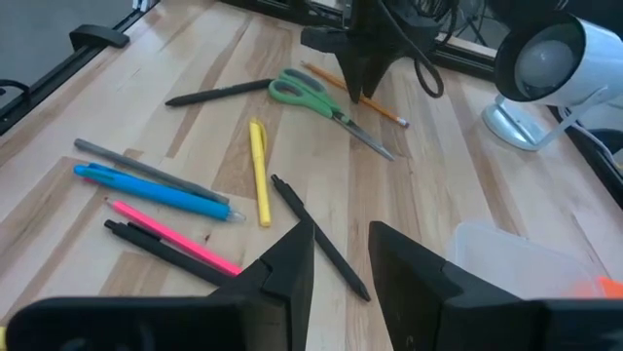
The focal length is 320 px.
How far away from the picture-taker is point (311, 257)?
9.0 cm

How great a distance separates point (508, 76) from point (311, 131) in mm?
290

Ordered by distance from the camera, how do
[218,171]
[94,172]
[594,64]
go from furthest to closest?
[594,64] > [218,171] > [94,172]

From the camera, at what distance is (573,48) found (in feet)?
1.230

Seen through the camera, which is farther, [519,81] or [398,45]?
[519,81]

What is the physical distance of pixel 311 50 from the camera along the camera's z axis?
51.8cm

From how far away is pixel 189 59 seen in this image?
418mm

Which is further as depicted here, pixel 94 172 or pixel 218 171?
pixel 218 171

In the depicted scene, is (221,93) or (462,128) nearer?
(221,93)

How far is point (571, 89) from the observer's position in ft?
1.238

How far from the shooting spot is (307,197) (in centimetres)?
31.6

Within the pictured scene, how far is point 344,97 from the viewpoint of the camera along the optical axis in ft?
1.475

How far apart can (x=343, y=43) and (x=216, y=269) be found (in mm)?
274

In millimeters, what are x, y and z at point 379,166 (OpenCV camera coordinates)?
(79, -14, 374)

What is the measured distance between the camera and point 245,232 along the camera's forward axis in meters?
0.274

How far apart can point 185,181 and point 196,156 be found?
3.9 cm

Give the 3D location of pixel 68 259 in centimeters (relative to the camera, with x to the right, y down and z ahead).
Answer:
(-17.5, 5.9, 22.4)

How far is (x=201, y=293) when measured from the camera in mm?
232

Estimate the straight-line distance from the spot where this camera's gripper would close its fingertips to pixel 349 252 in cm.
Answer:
18.6

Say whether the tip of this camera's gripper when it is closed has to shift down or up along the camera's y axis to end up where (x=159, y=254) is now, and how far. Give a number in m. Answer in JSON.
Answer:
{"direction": "down", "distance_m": 0.040}

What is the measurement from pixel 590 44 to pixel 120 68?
54.1 centimetres

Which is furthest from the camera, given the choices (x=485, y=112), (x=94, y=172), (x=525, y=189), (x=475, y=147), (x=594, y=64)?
(x=485, y=112)

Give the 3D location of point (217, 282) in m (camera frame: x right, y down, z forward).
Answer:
(-0.071, 0.078, 0.235)

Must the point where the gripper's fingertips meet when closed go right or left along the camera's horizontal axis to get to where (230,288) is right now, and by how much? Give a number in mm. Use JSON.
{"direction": "left", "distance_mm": 27}

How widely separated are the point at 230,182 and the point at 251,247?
7.1 centimetres

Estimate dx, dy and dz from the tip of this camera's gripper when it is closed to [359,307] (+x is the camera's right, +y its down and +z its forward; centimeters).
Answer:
(2.8, 8.6, 14.6)

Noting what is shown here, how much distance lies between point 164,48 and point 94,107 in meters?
0.144
